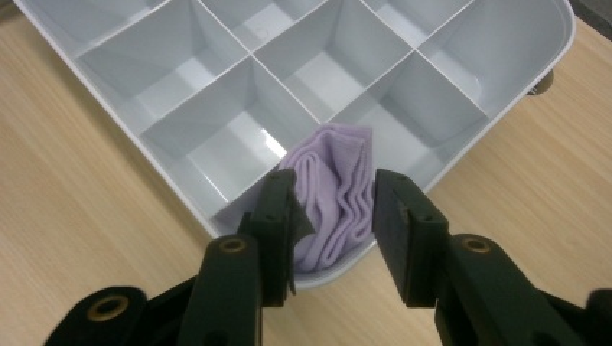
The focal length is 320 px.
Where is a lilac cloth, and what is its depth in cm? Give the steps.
Position in the image: (329, 159)
Endpoints: (326, 124), (326, 265)
Apparent span = 265 − 124 = 141 px
Actual span ≈ 7.1 cm
Depth = focal length × actual span / apparent span = 320 × 7.1 / 141 = 16.1 cm
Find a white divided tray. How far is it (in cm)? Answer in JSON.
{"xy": [228, 49], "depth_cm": 20.7}
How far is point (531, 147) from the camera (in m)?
0.24
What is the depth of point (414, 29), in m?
0.26
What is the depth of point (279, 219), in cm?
7.4
